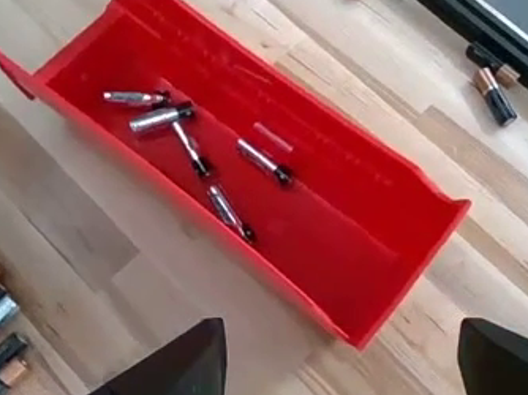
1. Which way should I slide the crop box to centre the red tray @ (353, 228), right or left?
Right.
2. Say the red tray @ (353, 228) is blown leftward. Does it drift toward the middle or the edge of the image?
The middle.
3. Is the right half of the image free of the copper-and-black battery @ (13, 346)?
Yes.
